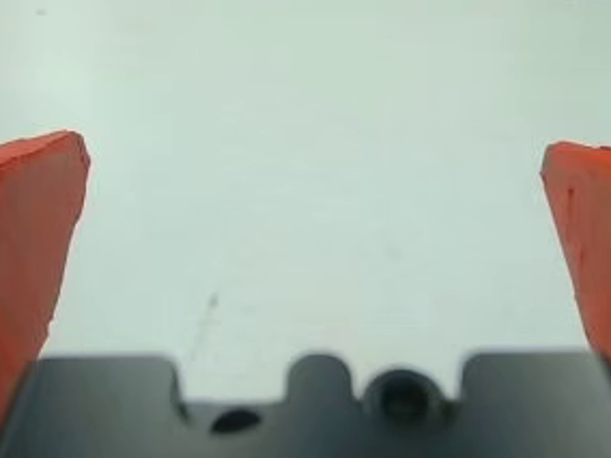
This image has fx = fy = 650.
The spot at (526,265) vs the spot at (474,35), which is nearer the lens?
the spot at (526,265)

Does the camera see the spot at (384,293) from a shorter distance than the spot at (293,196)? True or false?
true

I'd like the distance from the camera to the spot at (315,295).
234 mm

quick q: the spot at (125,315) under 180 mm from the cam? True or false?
false

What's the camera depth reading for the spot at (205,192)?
294 mm

